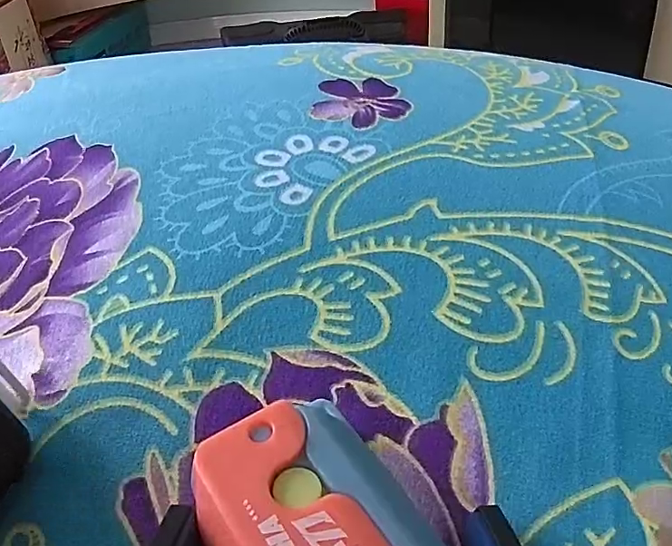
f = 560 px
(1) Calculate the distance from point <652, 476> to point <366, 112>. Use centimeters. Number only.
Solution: 18.0
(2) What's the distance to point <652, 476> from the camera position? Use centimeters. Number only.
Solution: 11.8
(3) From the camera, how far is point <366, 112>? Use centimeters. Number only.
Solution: 23.5
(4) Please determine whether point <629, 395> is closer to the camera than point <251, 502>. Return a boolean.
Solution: False
